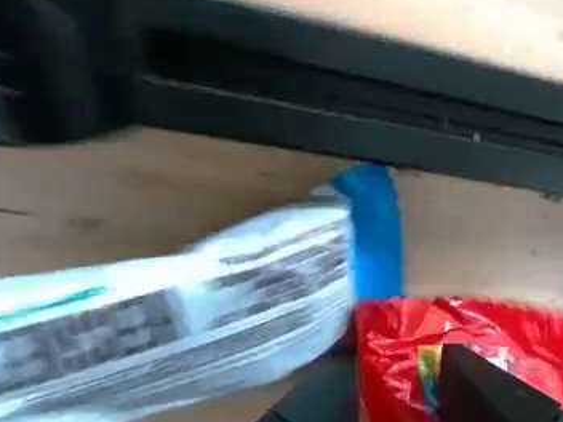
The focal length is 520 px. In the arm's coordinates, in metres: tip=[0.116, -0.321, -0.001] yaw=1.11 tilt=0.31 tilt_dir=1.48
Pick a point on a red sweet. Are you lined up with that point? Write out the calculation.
Red sweet: pixel (535, 341)
Where the gripper would land: (407, 364)
Gap right in the image ≈ 0.027 m
Gap up in the image ≈ 0.003 m
Image right, in the arm's axes = (cos(yaw), sin(yaw)) = (cos(1.11), sin(1.11)) = (0.445, 0.896)
Image up, in the arm's axes = (-sin(yaw), cos(yaw)) = (-0.896, 0.445)
Move = gap right × image right + gap up × image up = 0.027 × (0.445, 0.896) + 0.003 × (-0.896, 0.445) = (0.009, 0.026) m
New position = tip + move = (0.116, -0.321) + (0.009, 0.026) = (0.125, -0.295) m
Length of the move = √(0.009² + 0.026²) = 0.028 m
Lined up (within 0.02 m)? 0.028 ≥ 0.02, so no
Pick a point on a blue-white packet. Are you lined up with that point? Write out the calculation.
Blue-white packet: pixel (123, 334)
Where the gripper would land: (407, 364)
Gap right in the image ≈ -0.053 m
Gap up in the image ≈ 0.016 m
Image right, in the arm's axes = (cos(yaw), sin(yaw)) = (cos(1.11), sin(1.11)) = (0.445, 0.896)
Image up, in the arm's axes = (-sin(yaw), cos(yaw)) = (-0.896, 0.445)
Move = gap right × image right + gap up × image up = -0.053 × (0.445, 0.896) + 0.016 × (-0.896, 0.445) = (-0.038, -0.040) m
New position = tip + move = (0.116, -0.321) + (-0.038, -0.040) = (0.078, -0.361) m
Length of the move = √((-0.038)² + (-0.040)²) = 0.055 m
Lined up (within 0.02 m)? 0.055 ≥ 0.02, so no
